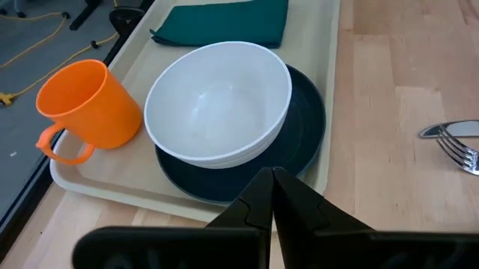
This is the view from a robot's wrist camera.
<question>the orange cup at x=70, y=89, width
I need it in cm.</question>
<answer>Approximately 10.9 cm.</answer>
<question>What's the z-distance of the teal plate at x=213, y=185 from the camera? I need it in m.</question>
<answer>Looks like 0.254 m.</answer>
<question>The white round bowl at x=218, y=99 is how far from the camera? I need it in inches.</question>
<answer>I'd say 11.7 in.</answer>
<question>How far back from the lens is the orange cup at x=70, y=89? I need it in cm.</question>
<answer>That's 29.9 cm.</answer>
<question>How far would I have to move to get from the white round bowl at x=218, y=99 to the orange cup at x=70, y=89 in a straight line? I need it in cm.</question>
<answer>roughly 18.6 cm</answer>
